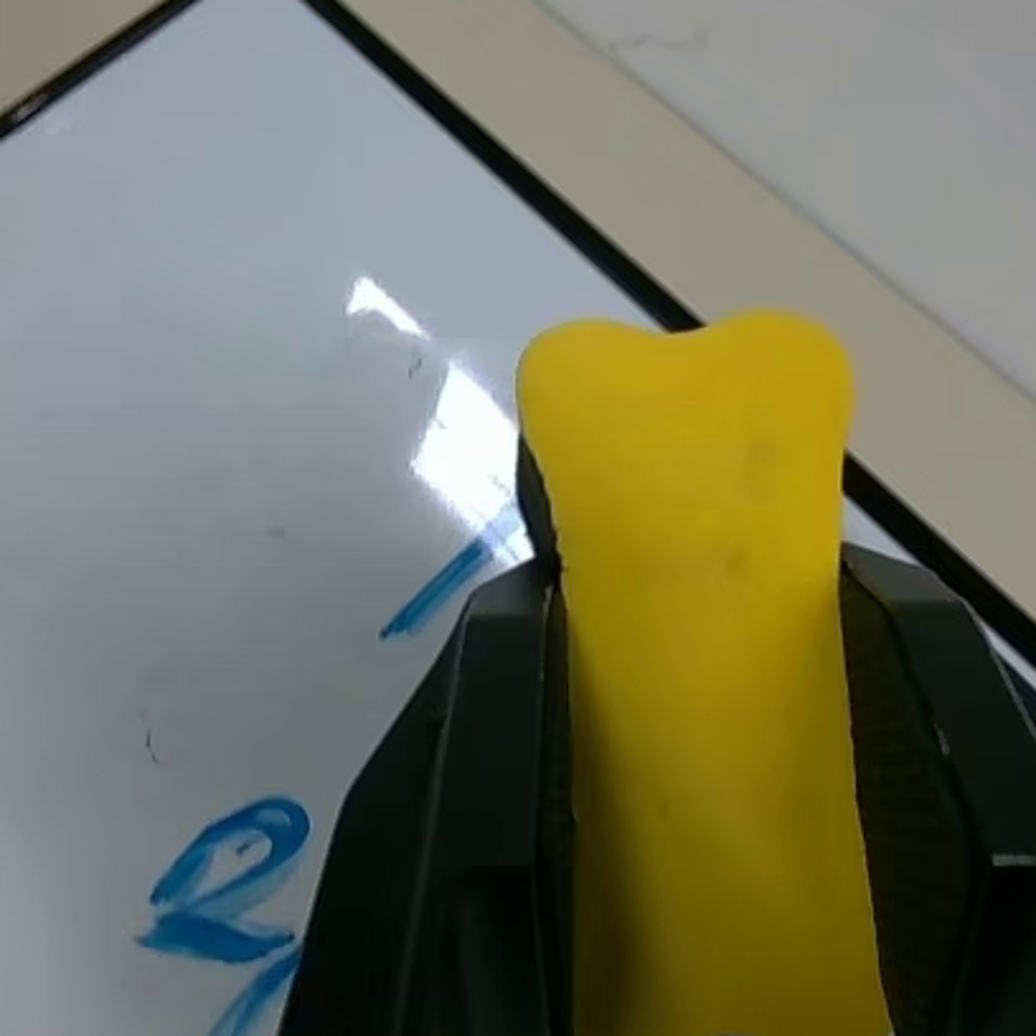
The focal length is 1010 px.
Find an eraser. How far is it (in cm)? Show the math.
Pixel: (709, 656)
Endpoints: (681, 333), (722, 1035)
Apparent span = √((722 - 681)² + (1035 - 333)²) = 703 px
Physical span ≈ 6.1 cm
Distance from the camera = focal length × physical span / apparent span = 1010 × 6.1 / 703 = 8.8 cm
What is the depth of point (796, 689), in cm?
8.7
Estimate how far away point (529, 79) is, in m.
0.159
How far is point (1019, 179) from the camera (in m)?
0.148
